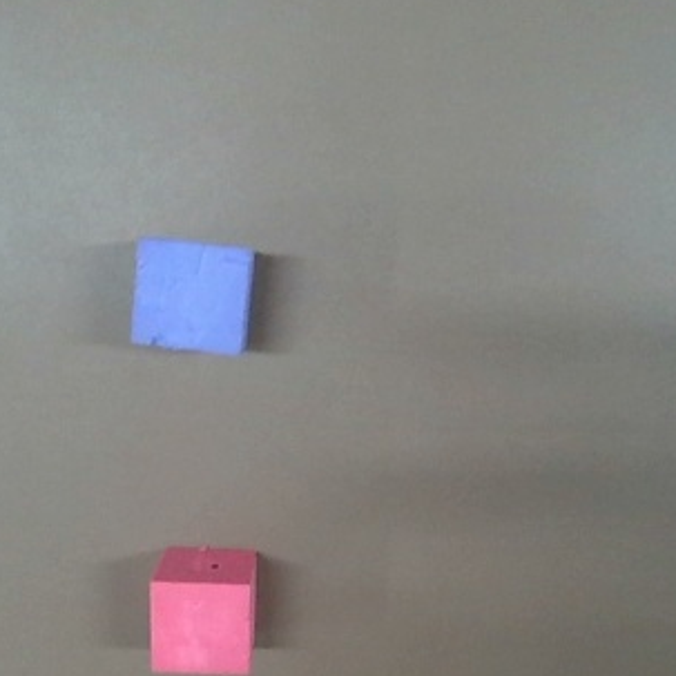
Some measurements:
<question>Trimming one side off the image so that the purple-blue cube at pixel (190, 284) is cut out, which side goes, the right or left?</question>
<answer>left</answer>
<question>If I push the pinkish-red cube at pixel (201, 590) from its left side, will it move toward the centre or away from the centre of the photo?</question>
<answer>toward the centre</answer>
